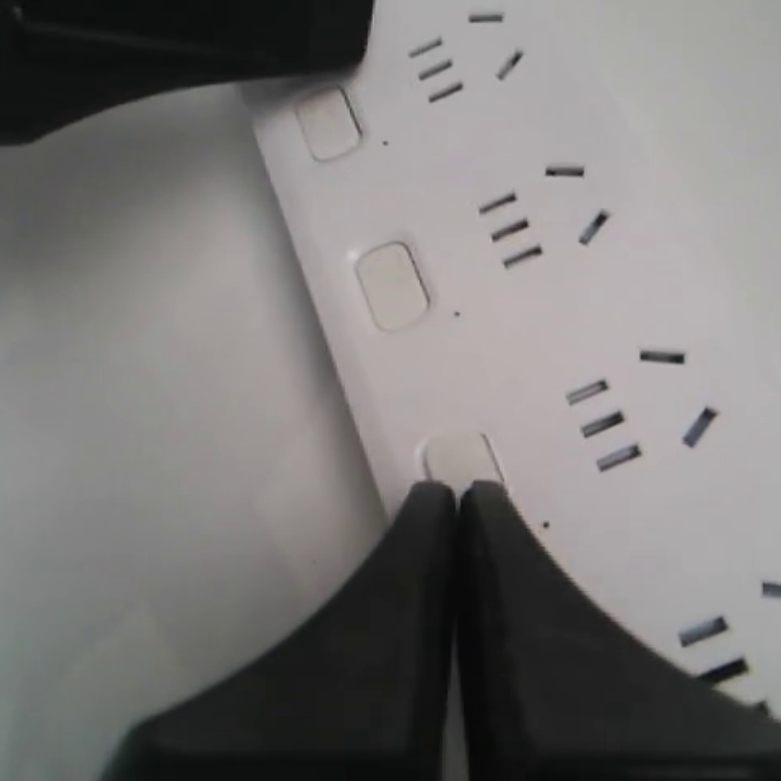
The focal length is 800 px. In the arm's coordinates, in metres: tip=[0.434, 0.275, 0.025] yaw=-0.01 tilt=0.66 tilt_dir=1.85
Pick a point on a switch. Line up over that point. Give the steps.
Switch: pixel (464, 454)
Where the gripper would land: (495, 582)
Offset right in the picture: about -0.002 m
Offset up in the picture: about 0.021 m
Picture right, in the arm's axes = (cos(yaw), sin(yaw)) = (cos(-0.01), sin(-0.01)) = (1.000, -0.010)
Picture up, in the arm's axes = (-sin(yaw), cos(yaw)) = (0.010, 1.000)
Move = offset right * picture right + offset up * picture up = -0.002 * (1.000, -0.010) + 0.021 * (0.010, 1.000) = (-0.002, 0.021) m
New position = tip + move = (0.434, 0.275) + (-0.002, 0.021) = (0.432, 0.296) m
Length of the move = sqrt((-0.002)^2 + 0.021^2) = 0.021 m
Lined up before the move (within 0.02 m)? 0.021 >= 0.02, so no
